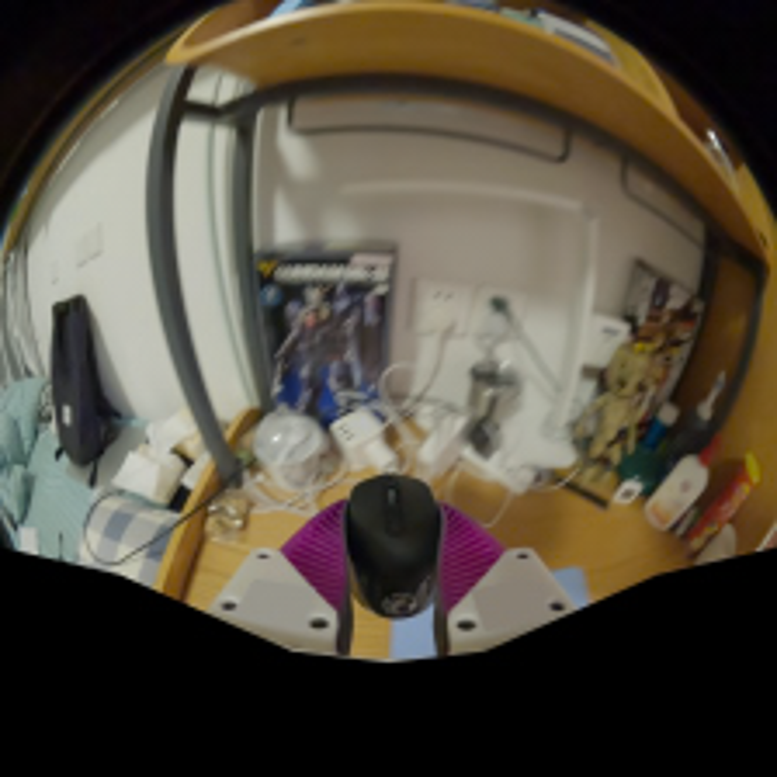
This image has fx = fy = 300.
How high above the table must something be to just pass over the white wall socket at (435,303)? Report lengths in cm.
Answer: 24.3cm
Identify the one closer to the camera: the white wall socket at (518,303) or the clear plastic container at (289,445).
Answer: the clear plastic container
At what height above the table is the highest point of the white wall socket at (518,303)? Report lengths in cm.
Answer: 24.6cm
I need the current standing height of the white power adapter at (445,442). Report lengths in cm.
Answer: 10.0cm
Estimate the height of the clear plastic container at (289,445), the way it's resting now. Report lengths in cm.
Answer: 10.4cm
